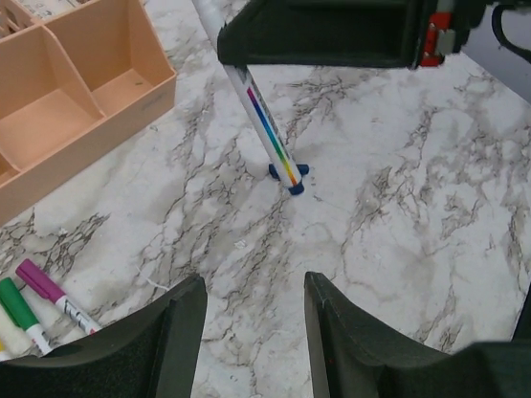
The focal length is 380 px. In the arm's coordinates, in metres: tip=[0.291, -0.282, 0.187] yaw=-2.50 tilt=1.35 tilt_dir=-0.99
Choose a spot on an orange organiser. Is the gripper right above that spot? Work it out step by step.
Orange organiser: at (49, 105)
Where the gripper would land: (205, 352)
Error right in the image ≈ -0.150 m
Error up in the image ≈ 0.192 m
Image right, in the arm's axes = (cos(yaw), sin(yaw)) = (cos(-2.50), sin(-2.50)) = (-0.801, -0.598)
Image up, in the arm's axes = (-sin(yaw), cos(yaw)) = (0.598, -0.801)
Move = error right × image right + error up × image up = -0.150 × (-0.801, -0.598) + 0.192 × (0.598, -0.801) = (0.235, -0.064) m
Goal = tip + move = (0.291, -0.282) + (0.235, -0.064) = (0.526, -0.346) m
Length of the move = √(0.235² + (-0.064)²) = 0.244 m
Lined up (within 0.02 m)? 0.244 ≥ 0.02, so no
